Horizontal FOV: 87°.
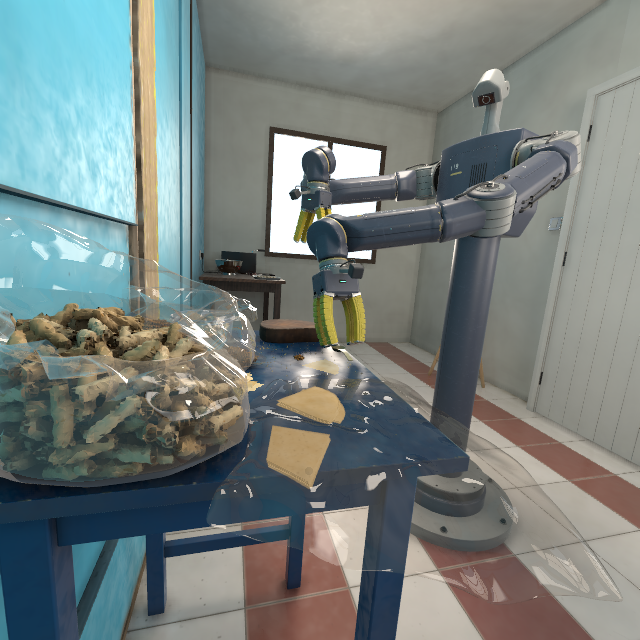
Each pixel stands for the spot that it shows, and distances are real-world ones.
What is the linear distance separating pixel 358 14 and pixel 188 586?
3.21 meters

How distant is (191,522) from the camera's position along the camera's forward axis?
0.34m

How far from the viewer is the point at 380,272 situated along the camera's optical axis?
153.02 inches

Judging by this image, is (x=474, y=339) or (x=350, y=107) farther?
(x=350, y=107)

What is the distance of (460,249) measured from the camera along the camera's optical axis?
1.19 meters

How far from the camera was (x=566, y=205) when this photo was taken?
2.12m

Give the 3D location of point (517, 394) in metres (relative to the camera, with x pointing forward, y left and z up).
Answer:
(2.595, -1.529, -0.577)

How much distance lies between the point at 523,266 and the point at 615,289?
756mm

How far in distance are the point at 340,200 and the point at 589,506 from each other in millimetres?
1647

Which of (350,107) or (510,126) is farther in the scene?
(350,107)

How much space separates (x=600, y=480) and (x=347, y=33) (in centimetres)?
323.5

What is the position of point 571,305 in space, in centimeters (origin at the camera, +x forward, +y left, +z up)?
(209.1, -156.9, 9.0)

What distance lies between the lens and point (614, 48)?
6.501 ft

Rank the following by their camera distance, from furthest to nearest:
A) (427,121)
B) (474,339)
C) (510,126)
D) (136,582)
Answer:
(427,121), (510,126), (474,339), (136,582)

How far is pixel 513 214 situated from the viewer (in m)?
0.72

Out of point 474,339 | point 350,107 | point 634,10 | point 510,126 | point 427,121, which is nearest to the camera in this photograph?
point 474,339

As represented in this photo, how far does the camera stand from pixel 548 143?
884 mm

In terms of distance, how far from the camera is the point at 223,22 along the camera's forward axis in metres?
2.47

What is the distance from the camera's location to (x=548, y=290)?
7.743 ft

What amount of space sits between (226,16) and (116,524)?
3.19 m

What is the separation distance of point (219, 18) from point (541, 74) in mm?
2380

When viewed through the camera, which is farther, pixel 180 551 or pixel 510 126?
pixel 510 126

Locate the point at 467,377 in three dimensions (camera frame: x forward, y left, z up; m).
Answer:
(1.234, -0.543, -0.212)
